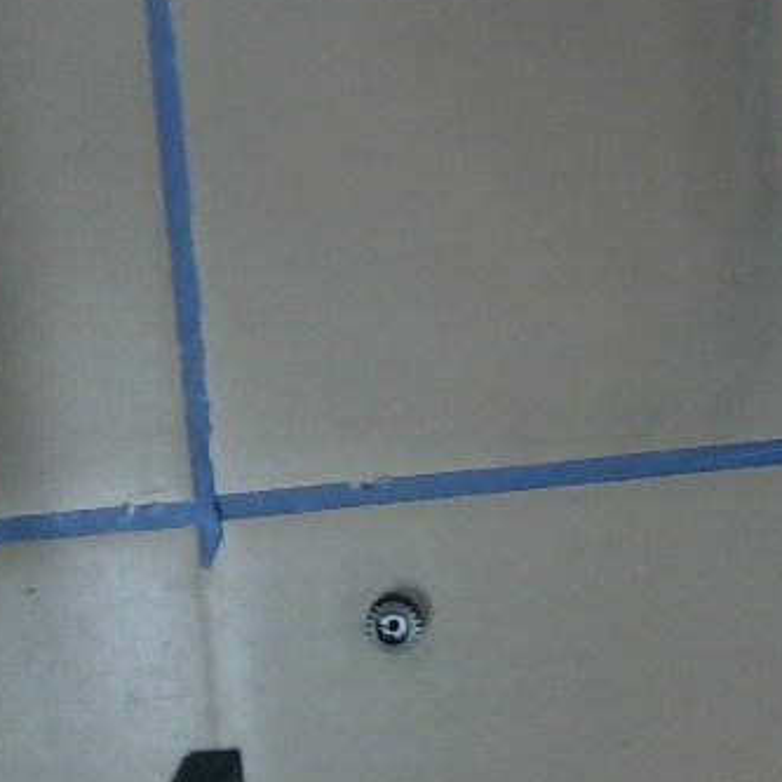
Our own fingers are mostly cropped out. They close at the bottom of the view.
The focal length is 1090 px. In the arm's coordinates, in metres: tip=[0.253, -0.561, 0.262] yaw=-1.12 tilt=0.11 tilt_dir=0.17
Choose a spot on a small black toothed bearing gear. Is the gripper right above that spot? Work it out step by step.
Small black toothed bearing gear: pixel (395, 618)
Spot straight below the gripper: (490, 524)
Error right in the picture ≈ -0.037 m
Error up in the picture ≈ -0.035 m
Picture right, in the arm's axes = (cos(yaw), sin(yaw)) = (cos(-1.12), sin(-1.12)) = (0.436, -0.900)
Picture up, in the arm's axes = (-sin(yaw), cos(yaw)) = (0.900, 0.436)
Move = error right · picture right + error up · picture up = -0.037 · (0.436, -0.900) + (-0.035) · (0.900, 0.436) = (-0.048, 0.018) m
Target = tip + move = (0.253, -0.561) + (-0.048, 0.018) = (0.205, -0.543) m
Length of the move = √((-0.048)² + 0.018²) = 0.051 m
Lined up (within 0.02 m)? 0.051 ≥ 0.02, so no
